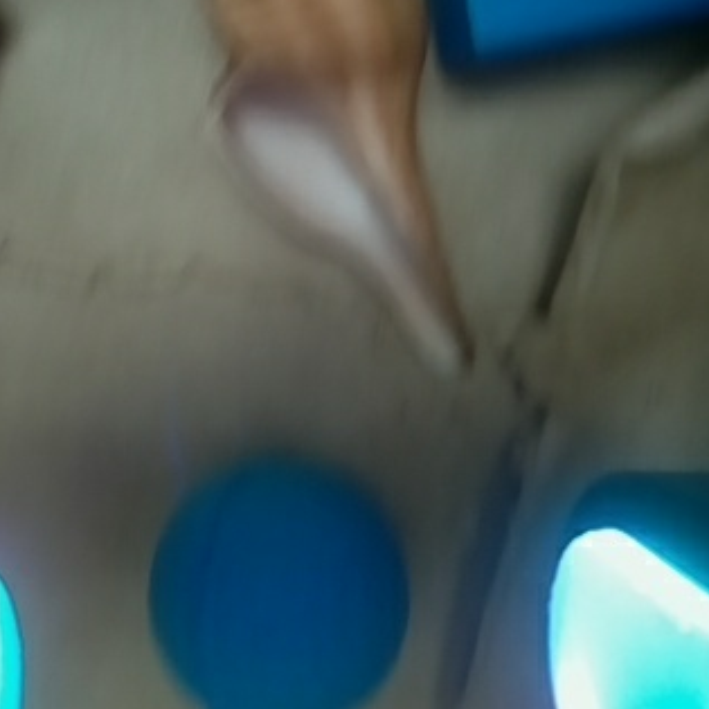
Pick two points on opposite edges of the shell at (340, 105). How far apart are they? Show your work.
True size ≈ 2.8 cm
Edges: (224, 121), (418, 95)
Size in pixels = sqrt((418 - 224)^2 + (121 - 95)^2) = 196 px
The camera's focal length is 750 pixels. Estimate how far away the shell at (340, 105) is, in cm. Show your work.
Distance from the camera = focal length * true size / size in pixels = 750 * 2.8 / 196 = 10.7 cm
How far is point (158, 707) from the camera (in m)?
0.14
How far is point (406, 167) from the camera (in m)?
0.11
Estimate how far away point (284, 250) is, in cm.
12.4
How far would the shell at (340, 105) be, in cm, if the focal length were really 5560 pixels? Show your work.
Distance from the camera = focal length * true size / size in pixels = 5560 * 2.8 / 196 = 79.4 cm
